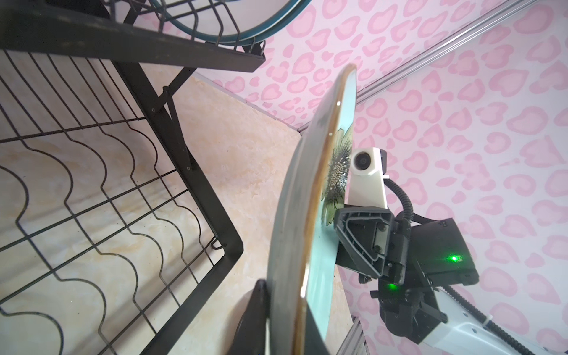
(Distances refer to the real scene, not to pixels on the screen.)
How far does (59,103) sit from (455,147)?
0.897 metres

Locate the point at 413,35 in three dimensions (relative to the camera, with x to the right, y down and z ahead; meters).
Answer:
(0.399, -0.389, 0.581)

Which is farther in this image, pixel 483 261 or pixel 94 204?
pixel 483 261

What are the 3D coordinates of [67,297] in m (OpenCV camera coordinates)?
(-0.215, 0.116, 0.203)

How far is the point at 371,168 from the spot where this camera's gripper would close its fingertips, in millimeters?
189

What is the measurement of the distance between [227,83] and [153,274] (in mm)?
482

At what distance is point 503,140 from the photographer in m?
0.550

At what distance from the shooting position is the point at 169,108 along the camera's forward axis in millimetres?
278

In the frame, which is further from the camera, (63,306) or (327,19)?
(327,19)

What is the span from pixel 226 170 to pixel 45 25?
1.269ft

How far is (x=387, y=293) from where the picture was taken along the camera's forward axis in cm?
26.4

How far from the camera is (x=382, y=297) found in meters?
0.268

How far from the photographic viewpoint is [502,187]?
54.6 cm

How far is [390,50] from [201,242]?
2.396 ft

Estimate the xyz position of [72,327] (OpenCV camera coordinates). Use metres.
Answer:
(-0.207, 0.143, 0.200)

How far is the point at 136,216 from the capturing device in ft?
0.893

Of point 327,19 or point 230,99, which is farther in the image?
point 230,99

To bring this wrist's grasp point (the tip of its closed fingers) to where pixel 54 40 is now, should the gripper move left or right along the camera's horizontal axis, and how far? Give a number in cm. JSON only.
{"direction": "left", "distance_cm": 7.9}

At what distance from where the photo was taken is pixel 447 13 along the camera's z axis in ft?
1.775

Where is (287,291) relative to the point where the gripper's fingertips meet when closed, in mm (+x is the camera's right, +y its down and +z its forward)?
(3, -12, -24)

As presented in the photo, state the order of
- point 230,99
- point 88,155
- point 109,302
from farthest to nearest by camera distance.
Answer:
point 230,99, point 88,155, point 109,302

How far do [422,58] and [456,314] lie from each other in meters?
0.701

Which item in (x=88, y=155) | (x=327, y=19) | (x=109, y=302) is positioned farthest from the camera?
(x=327, y=19)

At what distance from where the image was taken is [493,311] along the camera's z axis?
54.3cm

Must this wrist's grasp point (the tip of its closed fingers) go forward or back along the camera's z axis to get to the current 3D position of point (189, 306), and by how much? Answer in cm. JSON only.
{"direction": "forward", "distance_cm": 16.7}

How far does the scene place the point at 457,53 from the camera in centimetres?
61.5

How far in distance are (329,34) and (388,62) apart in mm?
278
